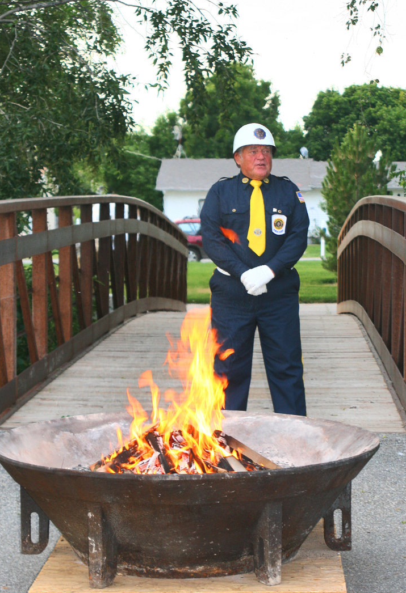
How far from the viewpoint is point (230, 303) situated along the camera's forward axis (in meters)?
4.49

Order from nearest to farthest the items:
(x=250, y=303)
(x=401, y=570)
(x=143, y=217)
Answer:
(x=401, y=570) < (x=250, y=303) < (x=143, y=217)

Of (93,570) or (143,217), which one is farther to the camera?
(143,217)

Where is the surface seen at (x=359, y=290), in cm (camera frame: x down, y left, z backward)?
(-7, -183, -990)

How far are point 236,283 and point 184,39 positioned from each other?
206 inches

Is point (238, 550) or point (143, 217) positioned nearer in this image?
point (238, 550)

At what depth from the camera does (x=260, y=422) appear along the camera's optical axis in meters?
3.51

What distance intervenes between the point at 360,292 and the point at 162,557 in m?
7.30

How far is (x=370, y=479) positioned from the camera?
14.3 feet

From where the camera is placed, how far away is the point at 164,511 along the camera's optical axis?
8.52 feet

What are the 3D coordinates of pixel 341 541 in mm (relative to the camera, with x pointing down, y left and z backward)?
(887, -500, -3040)

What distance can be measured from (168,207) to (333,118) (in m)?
17.9

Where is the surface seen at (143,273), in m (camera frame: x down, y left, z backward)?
(-0.30, 0.77, -10.92)

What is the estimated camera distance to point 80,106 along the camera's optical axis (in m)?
9.06

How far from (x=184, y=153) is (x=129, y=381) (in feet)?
162

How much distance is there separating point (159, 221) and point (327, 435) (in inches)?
353

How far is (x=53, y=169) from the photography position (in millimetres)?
9178

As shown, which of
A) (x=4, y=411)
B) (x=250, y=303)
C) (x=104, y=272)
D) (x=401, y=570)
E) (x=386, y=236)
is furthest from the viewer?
(x=104, y=272)

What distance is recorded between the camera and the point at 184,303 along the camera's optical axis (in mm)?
15216

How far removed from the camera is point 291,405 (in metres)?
4.53

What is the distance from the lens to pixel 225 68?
9269 millimetres

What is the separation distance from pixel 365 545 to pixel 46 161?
6434 millimetres

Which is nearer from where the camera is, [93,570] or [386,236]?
[93,570]
